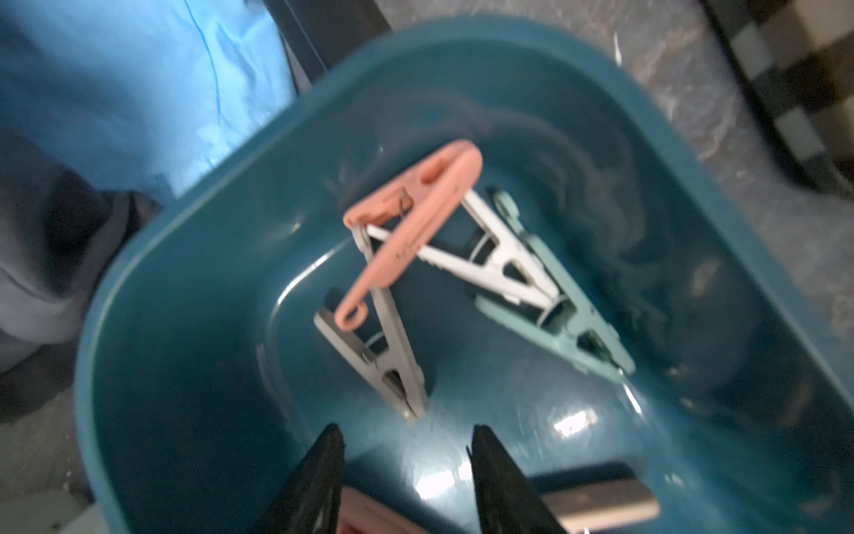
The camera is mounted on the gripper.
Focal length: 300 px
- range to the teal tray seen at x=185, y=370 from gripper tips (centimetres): 8
